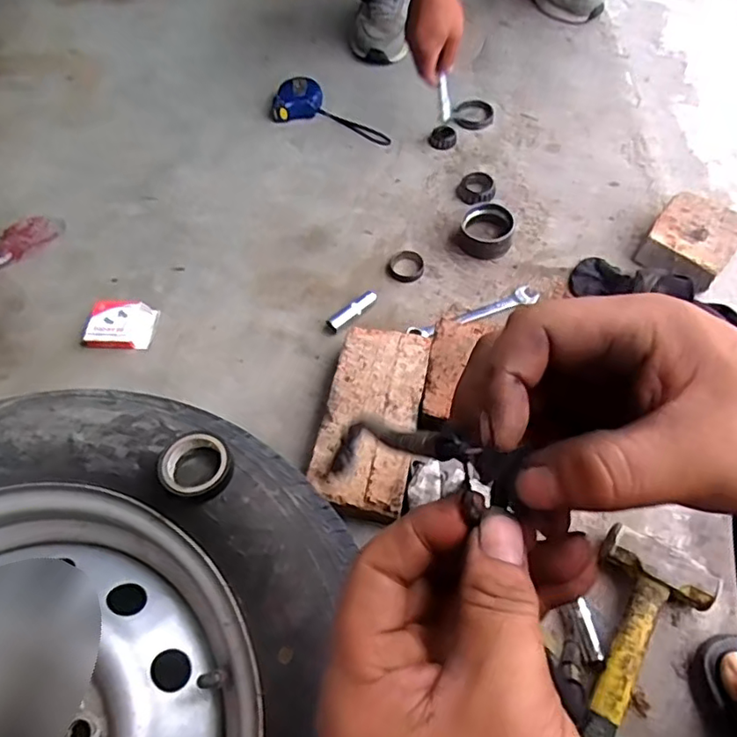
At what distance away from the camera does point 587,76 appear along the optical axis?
1.045 metres

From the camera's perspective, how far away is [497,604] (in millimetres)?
173

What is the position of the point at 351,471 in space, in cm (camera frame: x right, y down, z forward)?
(-1.9, 11.4, 64.7)

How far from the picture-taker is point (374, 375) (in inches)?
27.59

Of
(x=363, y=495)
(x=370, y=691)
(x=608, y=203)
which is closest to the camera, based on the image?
(x=370, y=691)

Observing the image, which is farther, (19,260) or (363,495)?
(19,260)

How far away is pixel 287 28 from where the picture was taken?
115.0 centimetres

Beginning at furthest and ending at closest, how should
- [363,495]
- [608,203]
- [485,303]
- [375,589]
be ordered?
[608,203], [485,303], [363,495], [375,589]

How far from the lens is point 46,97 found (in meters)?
1.085

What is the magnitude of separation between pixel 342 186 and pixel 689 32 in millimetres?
789

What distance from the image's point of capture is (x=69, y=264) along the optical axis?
2.864ft

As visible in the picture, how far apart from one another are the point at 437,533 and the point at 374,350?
0.529m

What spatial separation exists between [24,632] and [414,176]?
78.6 centimetres

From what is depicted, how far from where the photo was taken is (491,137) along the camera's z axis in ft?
3.170

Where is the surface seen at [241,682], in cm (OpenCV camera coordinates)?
(-9.5, 23.4, 43.7)

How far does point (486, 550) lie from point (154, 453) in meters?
0.388

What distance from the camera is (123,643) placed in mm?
461

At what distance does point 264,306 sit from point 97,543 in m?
0.400

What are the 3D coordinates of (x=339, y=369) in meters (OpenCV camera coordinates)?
(-0.035, 0.002, 0.710)

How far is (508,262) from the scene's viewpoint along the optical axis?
84.7 cm

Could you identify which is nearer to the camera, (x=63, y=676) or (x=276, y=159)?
(x=63, y=676)

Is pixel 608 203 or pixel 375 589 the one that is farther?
pixel 608 203
